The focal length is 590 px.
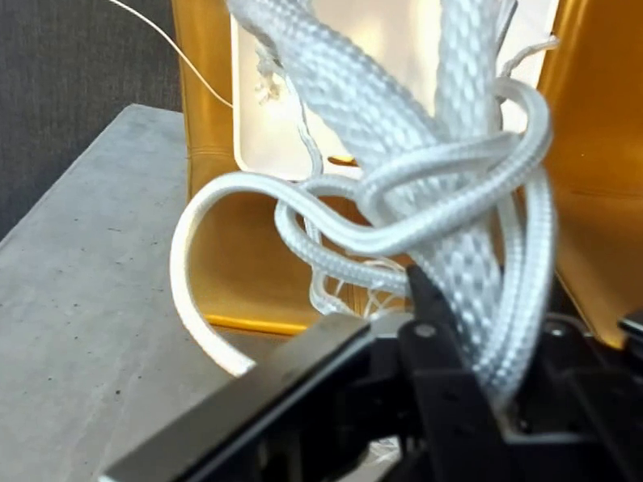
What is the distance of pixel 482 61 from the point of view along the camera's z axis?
0.498 feet

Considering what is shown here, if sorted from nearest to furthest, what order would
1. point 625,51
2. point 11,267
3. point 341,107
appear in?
point 341,107 < point 625,51 < point 11,267

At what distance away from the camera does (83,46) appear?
62.56 inches

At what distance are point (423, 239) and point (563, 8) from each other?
65.1cm

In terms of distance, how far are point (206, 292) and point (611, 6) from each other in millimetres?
563

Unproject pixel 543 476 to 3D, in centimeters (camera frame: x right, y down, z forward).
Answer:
(3.4, 3.6, 8.8)

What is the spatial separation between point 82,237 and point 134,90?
0.791m

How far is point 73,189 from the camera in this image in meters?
1.126

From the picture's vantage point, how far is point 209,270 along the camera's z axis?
0.627 m

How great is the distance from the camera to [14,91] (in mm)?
1651

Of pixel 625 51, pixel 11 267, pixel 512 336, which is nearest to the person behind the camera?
pixel 512 336

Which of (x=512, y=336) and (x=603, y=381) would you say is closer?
(x=603, y=381)

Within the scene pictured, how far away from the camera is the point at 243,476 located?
92 mm

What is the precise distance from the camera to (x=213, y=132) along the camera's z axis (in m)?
0.782

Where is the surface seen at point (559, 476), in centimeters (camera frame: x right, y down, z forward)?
(3.6, 3.6, 8.8)

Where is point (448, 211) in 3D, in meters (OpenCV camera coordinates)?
(0.030, -0.007, 0.140)

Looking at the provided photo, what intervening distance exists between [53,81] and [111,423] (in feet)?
4.152

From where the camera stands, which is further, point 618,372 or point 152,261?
point 152,261

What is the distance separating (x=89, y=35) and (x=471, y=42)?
1.630m

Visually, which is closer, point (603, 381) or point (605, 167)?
point (603, 381)

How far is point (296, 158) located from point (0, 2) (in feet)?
4.224

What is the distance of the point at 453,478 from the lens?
3.10 inches

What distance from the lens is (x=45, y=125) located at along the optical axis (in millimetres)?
1695
